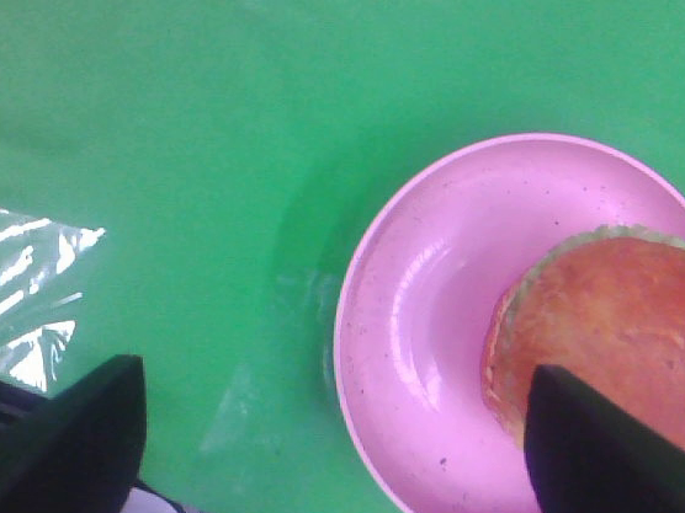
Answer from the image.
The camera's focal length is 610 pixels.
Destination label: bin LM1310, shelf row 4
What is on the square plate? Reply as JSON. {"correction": "the plate is round, not square", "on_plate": "a rounded orange-brown item that looks like a burger or bun"}
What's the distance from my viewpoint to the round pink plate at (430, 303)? ~12.6 inches
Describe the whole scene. A round pink plate sits on a green surface, holding a rounded orange-brown item that looks like a burger or bun. Shiny clear plastic lies at the left edge. Two dark, blurry gripper fingers show at the bottom.
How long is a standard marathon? About 42.2 kilometres
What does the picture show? It shows a bun-like orange-brown item on a pink plate on a green surface, seen past dark gripper fingers.
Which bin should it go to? It should go to bin LM1310.
